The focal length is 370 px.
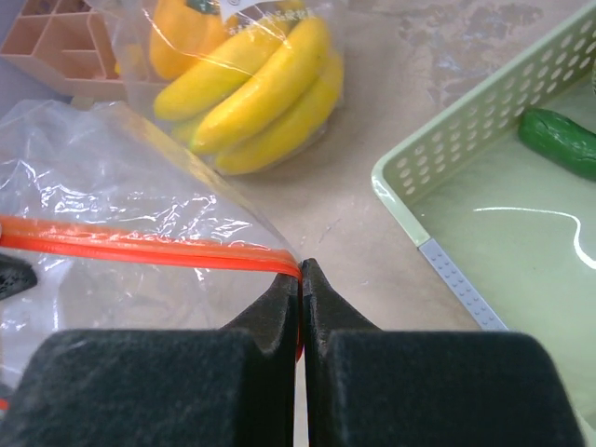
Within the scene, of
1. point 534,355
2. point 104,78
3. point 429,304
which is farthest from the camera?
point 104,78

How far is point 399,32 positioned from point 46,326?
1.294ft

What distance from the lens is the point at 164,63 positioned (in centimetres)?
30.9

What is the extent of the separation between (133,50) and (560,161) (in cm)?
35.7

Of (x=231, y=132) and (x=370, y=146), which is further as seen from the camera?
(x=370, y=146)

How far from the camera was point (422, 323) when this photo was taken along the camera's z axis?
0.290m

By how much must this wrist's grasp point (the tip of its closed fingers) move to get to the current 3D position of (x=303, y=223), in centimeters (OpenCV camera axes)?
(0.0, -2.0, 20.3)

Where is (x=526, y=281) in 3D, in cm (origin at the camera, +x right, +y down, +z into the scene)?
(16.6, 4.0, 27.0)

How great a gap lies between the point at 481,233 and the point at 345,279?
11.8cm

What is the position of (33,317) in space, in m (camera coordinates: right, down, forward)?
(-0.146, 0.048, 0.195)

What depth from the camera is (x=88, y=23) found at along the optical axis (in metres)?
0.437

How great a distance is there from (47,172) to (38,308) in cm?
7.6

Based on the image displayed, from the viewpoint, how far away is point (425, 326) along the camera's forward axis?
0.288 meters

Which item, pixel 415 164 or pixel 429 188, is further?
pixel 429 188

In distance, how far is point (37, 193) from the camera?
8.01 inches

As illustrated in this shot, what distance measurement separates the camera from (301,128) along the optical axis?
0.319 m

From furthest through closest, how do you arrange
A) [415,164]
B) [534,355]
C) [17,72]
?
1. [17,72]
2. [415,164]
3. [534,355]

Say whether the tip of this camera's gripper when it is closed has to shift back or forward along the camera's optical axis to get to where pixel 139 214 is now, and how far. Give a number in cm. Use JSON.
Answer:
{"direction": "forward", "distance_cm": 4.6}

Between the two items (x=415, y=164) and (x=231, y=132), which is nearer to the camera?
(x=415, y=164)

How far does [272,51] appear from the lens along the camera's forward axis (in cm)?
28.3

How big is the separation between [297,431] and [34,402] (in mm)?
89

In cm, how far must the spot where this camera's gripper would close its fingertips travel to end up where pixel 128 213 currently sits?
10.8

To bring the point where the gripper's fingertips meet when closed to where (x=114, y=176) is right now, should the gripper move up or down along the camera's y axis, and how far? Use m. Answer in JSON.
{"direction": "up", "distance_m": 0.045}

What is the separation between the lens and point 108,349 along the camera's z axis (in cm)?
3.4

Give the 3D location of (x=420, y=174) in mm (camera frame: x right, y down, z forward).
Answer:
(90, -42, 283)

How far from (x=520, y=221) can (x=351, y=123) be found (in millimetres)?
177

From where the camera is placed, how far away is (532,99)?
0.917ft
